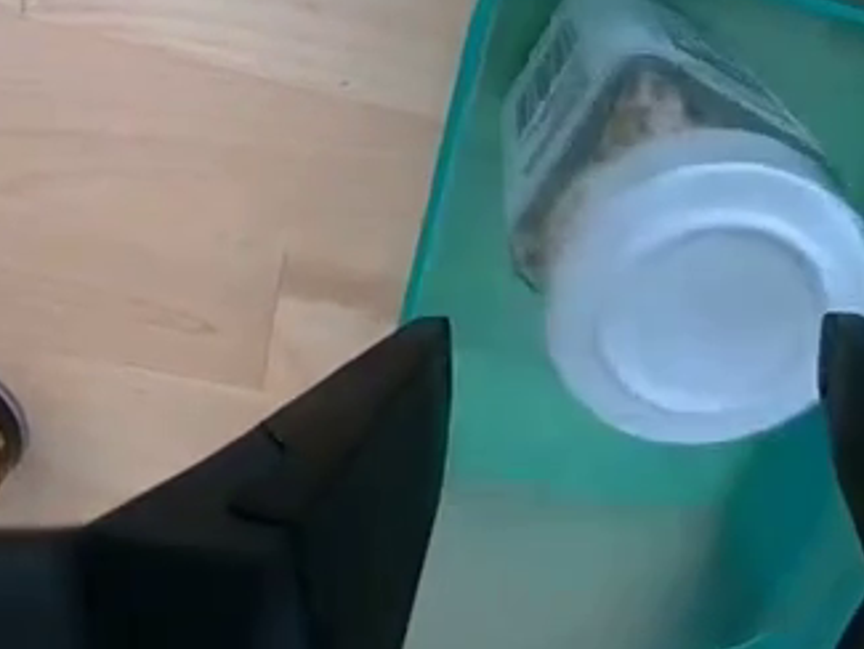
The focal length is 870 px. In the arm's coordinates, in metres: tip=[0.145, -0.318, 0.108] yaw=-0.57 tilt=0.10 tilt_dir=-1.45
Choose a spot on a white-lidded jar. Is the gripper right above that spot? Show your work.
White-lidded jar: pixel (697, 293)
Going straight down, the gripper lands at: (633, 318)
Gap right in the image ≈ 0.009 m
Gap up in the image ≈ 0.003 m
Image right, in the arm's axes = (cos(yaw), sin(yaw)) = (cos(-0.57), sin(-0.57)) = (0.842, -0.540)
Image up, in the arm's axes = (-sin(yaw), cos(yaw)) = (0.540, 0.842)
Move = gap right × image right + gap up × image up = 0.009 × (0.842, -0.540) + 0.003 × (0.540, 0.842) = (0.009, -0.002) m
Target = tip + move = (0.145, -0.318) + (0.009, -0.002) = (0.154, -0.320) m
Distance to move = √(0.009² + (-0.002)²) = 0.009 m
Lined up (within 0.02 m)? 0.009 < 0.02, so yes
